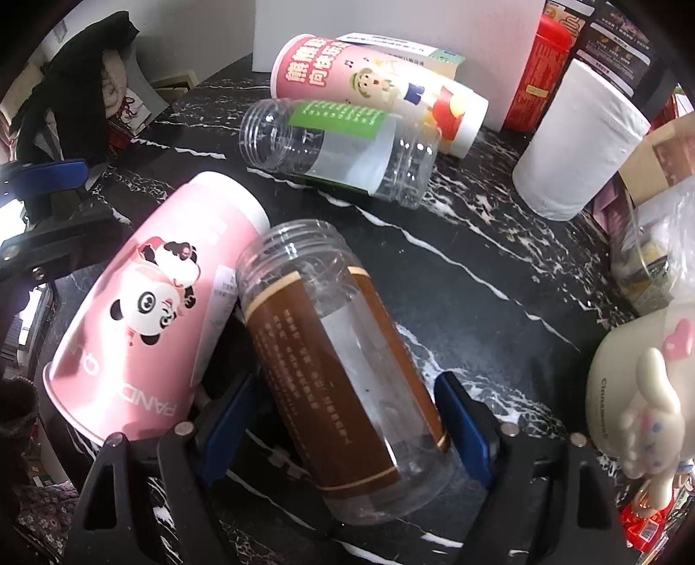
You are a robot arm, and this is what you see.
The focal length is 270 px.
> From where this photo was taken, how far away is the spot at pixel (486, 394) (meters)? Use a full sentence.
Seen from the camera, the spot at pixel (486, 394) lies at a depth of 0.134 m.
> Tell me the distance from the viewpoint to the spot at pixel (540, 141). In meters, please. Use a full sentence.
The distance from the camera to the spot at pixel (540, 141) is 0.136 m.
> In this photo, does the spot at pixel (396, 224) lie less than 0.1 m from the point the shot was taken from?
no
> What's the spatial distance between the spot at pixel (396, 224) and the spot at pixel (540, 141) (meters)? Use a full sentence.
A string stretched from the spot at pixel (396, 224) to the spot at pixel (540, 141) would measure 0.139 m.
